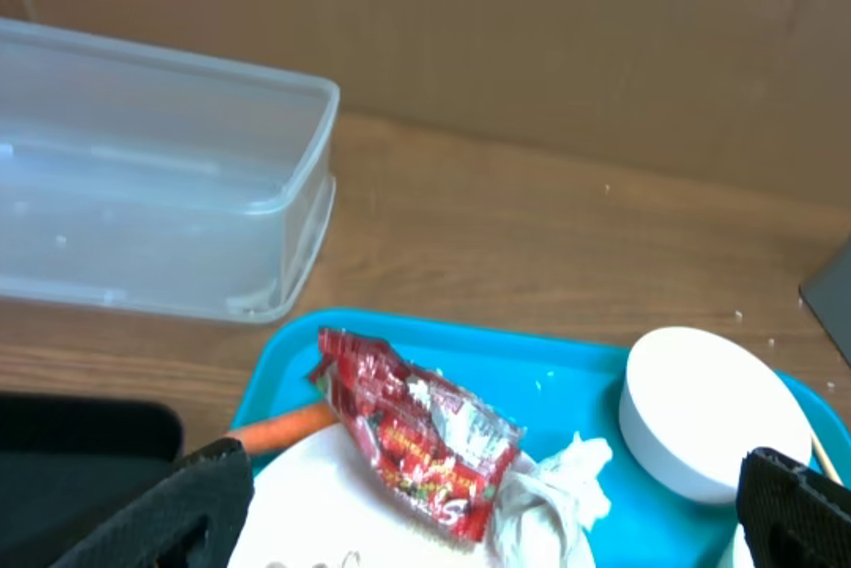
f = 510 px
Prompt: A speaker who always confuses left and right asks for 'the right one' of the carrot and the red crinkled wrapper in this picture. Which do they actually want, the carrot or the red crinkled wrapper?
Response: the carrot

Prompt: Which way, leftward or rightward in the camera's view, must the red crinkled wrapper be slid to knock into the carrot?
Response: leftward

